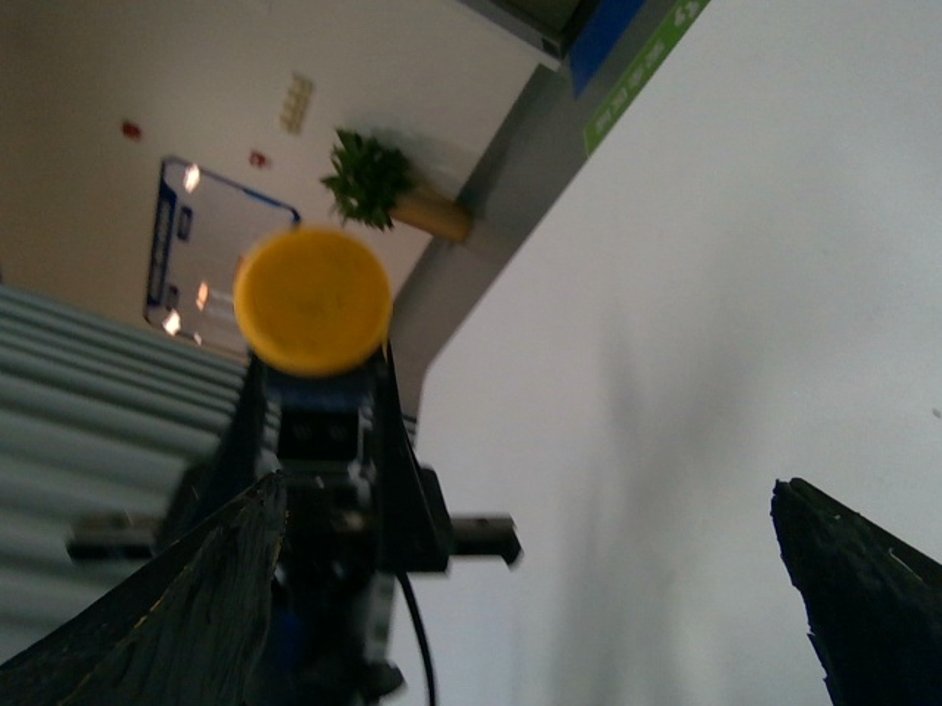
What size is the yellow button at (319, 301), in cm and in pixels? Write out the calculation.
Actual span ≈ 3.5 cm
Opposite edges: (234, 301), (390, 301)
Apparent span = 390 − 234 = 156 px
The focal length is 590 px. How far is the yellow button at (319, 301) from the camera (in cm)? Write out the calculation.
Depth = focal length × actual span ÷ apparent span = 590 × 3.5 ÷ 156 = 13.2 cm
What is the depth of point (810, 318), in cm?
29.4
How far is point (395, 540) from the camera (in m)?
0.202
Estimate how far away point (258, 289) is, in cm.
13.1
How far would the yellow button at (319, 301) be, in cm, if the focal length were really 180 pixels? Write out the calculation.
Depth = focal length × actual span ÷ apparent span = 180 × 3.5 ÷ 156 = 4.0 cm
